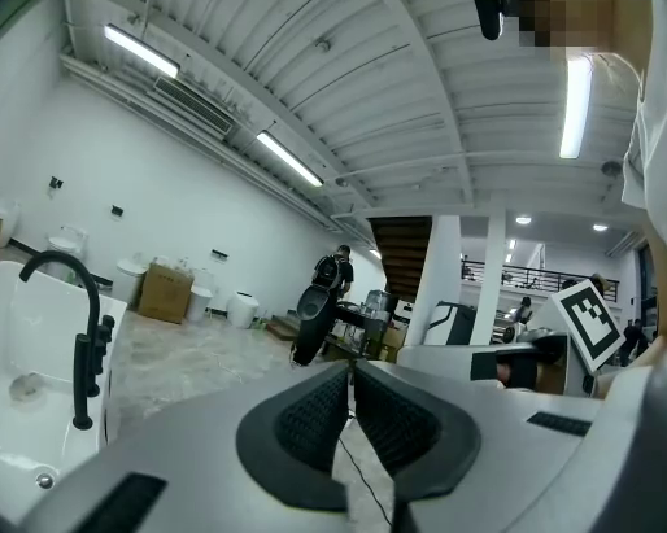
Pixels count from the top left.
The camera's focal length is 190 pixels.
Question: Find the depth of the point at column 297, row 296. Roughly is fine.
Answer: It's 4.57m away.

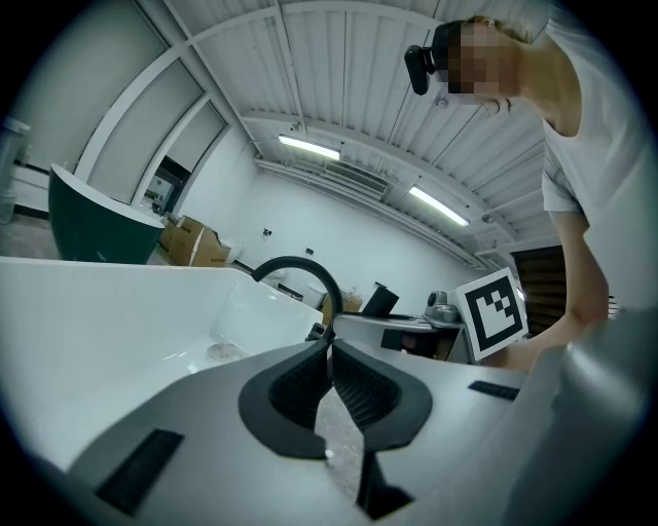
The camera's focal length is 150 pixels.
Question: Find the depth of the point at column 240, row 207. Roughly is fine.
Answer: It's 3.63m away.

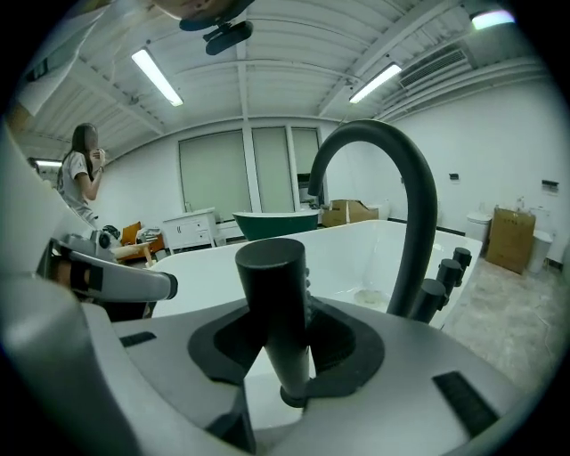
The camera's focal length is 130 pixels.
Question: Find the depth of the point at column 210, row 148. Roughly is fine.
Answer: It's 2.64m away.

